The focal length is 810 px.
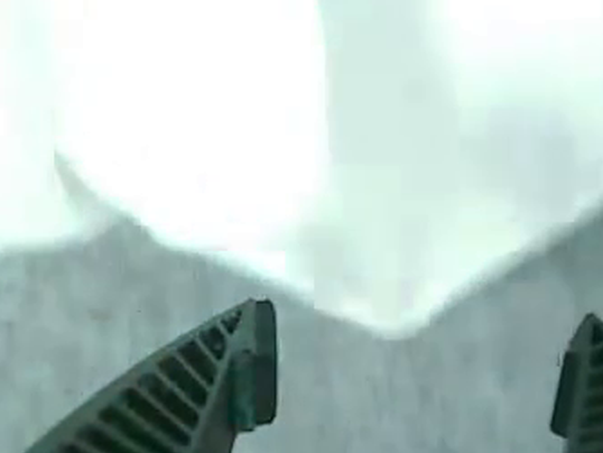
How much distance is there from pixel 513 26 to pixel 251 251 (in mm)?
67

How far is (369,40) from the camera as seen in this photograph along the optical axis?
147 millimetres

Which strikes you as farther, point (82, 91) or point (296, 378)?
point (296, 378)

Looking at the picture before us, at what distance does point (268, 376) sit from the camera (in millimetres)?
126

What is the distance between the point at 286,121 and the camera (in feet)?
0.504

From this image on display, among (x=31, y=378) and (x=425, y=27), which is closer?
(x=425, y=27)

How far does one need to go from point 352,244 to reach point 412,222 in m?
0.013

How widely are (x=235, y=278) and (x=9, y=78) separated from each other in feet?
0.190

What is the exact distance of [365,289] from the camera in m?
0.168

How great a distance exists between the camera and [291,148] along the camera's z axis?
0.156m

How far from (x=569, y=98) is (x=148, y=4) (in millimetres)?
79

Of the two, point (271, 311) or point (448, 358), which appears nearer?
point (271, 311)

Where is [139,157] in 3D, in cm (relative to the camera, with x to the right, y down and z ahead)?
(-3.1, -1.3, 15.8)

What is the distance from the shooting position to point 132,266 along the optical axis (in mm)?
168

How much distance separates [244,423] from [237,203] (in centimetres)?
5.2

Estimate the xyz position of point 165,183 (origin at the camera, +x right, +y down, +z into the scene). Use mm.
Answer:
(-27, -9, 160)

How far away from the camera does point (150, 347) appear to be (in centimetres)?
17.7

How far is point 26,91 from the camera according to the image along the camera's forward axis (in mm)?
153

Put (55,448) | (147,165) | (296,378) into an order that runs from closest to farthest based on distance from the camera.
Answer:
(55,448) < (147,165) < (296,378)

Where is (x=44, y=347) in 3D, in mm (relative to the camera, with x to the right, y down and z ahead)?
(-55, 26, 178)

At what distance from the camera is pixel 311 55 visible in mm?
148

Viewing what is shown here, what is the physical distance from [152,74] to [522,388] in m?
0.103

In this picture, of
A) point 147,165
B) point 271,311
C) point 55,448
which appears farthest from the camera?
point 147,165
